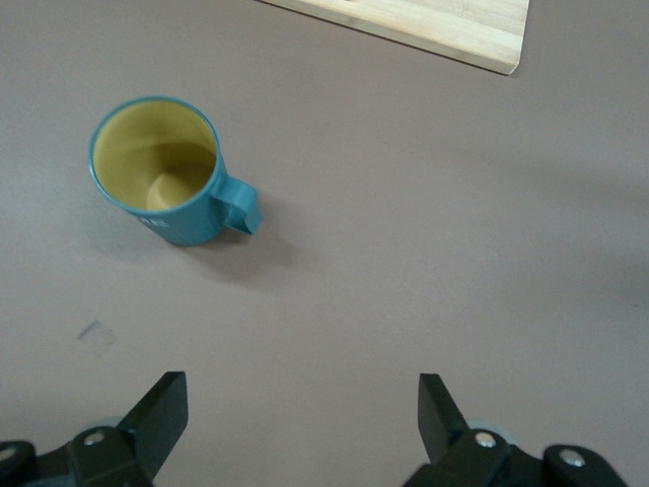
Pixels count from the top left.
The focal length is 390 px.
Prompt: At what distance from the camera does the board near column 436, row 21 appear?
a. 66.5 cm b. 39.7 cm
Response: b

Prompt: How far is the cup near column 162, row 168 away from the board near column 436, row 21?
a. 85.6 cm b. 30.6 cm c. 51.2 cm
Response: b

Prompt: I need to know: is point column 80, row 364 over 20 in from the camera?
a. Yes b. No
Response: b

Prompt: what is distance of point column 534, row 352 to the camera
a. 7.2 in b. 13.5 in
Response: b

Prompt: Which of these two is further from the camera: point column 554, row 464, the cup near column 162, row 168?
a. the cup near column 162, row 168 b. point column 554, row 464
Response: a

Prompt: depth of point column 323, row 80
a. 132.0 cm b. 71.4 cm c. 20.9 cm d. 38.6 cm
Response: d

